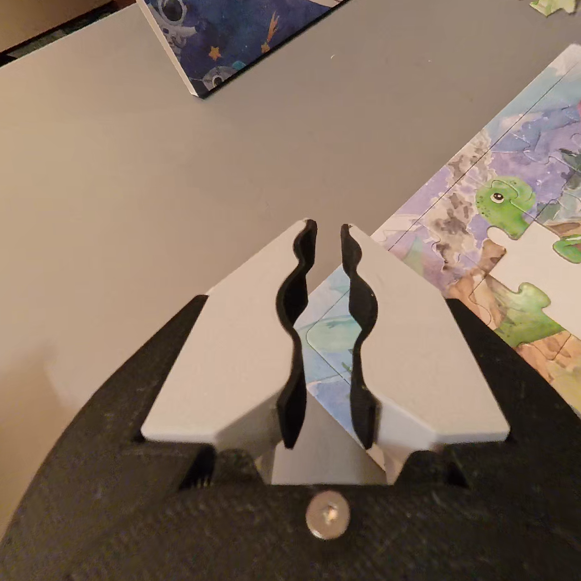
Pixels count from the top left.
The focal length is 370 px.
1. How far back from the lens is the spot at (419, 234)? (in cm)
19.5
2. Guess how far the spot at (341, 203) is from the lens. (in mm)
210
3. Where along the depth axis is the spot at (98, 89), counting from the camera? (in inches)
10.8
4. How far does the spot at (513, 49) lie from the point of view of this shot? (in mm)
234
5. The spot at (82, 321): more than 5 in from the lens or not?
Yep.
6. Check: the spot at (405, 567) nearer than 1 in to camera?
Nope.
